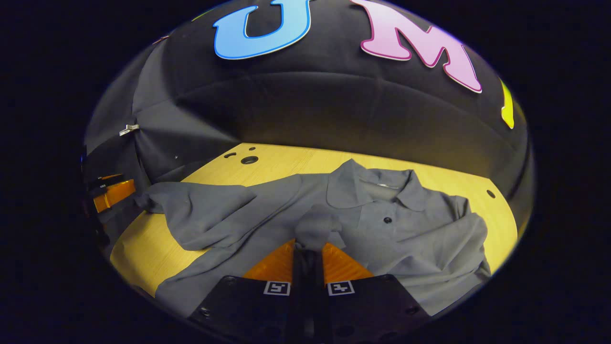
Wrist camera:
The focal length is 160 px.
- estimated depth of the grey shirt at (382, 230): 8.4 in
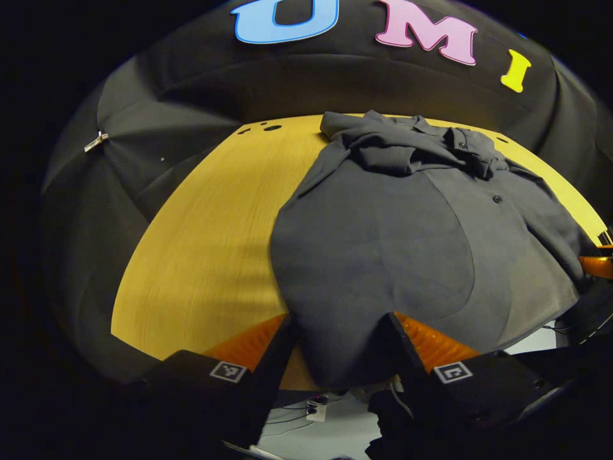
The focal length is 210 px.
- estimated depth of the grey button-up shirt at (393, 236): 7.5 in
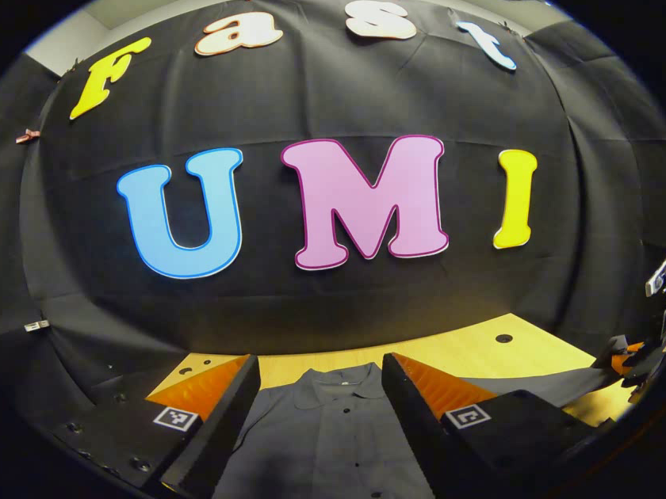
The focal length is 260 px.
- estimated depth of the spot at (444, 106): 17.8 in
